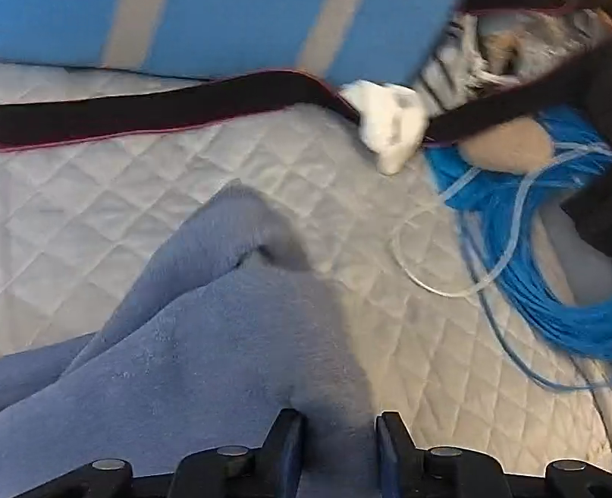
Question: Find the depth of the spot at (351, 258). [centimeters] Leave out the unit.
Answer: 56.2

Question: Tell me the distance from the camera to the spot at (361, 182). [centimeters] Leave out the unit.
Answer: 62.9

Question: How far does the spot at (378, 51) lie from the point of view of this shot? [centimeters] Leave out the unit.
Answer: 66.3

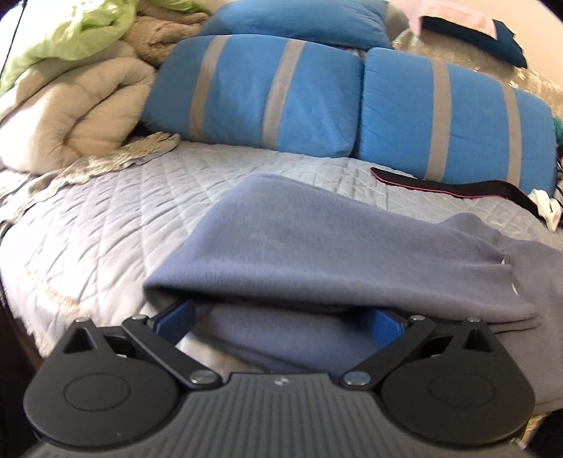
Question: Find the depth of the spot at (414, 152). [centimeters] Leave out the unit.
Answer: 51.1

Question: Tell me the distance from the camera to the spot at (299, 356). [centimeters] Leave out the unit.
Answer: 11.8

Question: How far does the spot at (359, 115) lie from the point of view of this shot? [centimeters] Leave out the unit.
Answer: 55.6

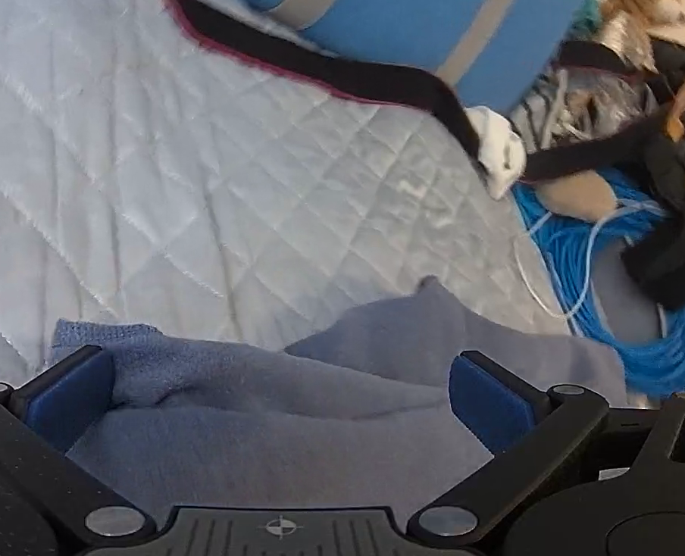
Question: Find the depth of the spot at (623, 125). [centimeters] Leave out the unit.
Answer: 76.4

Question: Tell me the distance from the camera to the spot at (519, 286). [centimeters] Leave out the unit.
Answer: 57.5

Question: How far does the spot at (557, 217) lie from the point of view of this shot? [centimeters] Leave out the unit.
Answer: 77.2

